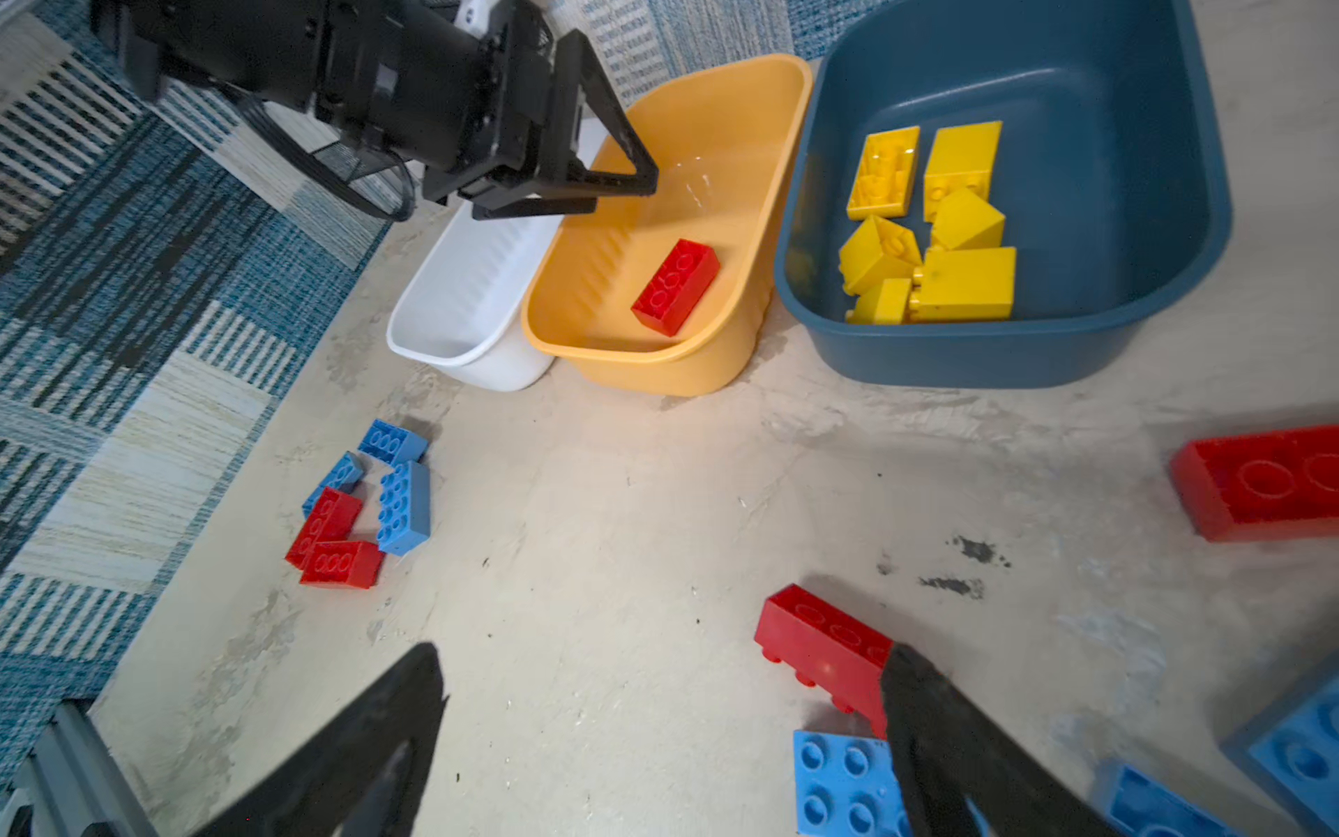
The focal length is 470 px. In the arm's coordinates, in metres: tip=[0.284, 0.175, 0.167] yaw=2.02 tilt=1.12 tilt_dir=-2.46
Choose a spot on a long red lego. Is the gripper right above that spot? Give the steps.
Long red lego: pixel (834, 652)
Spot straight below the gripper: (807, 720)
Error right in the image ≈ 0.021 m
Error up in the image ≈ 0.020 m
Image right, in the arm's axes = (cos(yaw), sin(yaw)) = (cos(2.02), sin(2.02)) = (-0.434, 0.901)
Image up, in the arm's axes = (-sin(yaw), cos(yaw)) = (-0.901, -0.434)
Move = error right × image right + error up × image up = 0.021 × (-0.434, 0.901) + 0.020 × (-0.901, -0.434) = (-0.027, 0.010) m
Goal = tip + move = (0.284, 0.175) + (-0.027, 0.010) = (0.257, 0.185) m
Distance to move = √((-0.027)² + 0.010²) = 0.029 m
Lined up (within 0.02 m)? 0.029 ≥ 0.02, so no
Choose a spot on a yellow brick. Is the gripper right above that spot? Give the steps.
Yellow brick: pixel (959, 167)
Spot straight below the gripper: (807, 720)
Error right in the image ≈ 0.136 m
Error up in the image ≈ 0.235 m
Image right, in the arm's axes = (cos(yaw), sin(yaw)) = (cos(2.02), sin(2.02)) = (-0.434, 0.901)
Image up, in the arm's axes = (-sin(yaw), cos(yaw)) = (-0.901, -0.434)
Move = error right × image right + error up × image up = 0.136 × (-0.434, 0.901) + 0.235 × (-0.901, -0.434) = (-0.271, 0.021) m
Goal = tip + move = (0.284, 0.175) + (-0.271, 0.021) = (0.013, 0.196) m
Distance to move = √((-0.271)² + 0.021²) = 0.272 m
Lined up (within 0.02 m)? 0.272 ≥ 0.02, so no
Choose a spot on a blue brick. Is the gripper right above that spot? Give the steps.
Blue brick: pixel (406, 527)
Spot straight below the gripper: (807, 720)
Error right in the image ≈ -0.272 m
Error up in the image ≈ 0.124 m
Image right, in the arm's axes = (cos(yaw), sin(yaw)) = (cos(2.02), sin(2.02)) = (-0.434, 0.901)
Image up, in the arm's axes = (-sin(yaw), cos(yaw)) = (-0.901, -0.434)
Move = error right × image right + error up × image up = -0.272 × (-0.434, 0.901) + 0.124 × (-0.901, -0.434) = (0.006, -0.299) m
Goal = tip + move = (0.284, 0.175) + (0.006, -0.299) = (0.290, -0.124) m
Distance to move = √(0.006² + (-0.299)²) = 0.299 m
Lined up (within 0.02 m)? 0.299 ≥ 0.02, so no
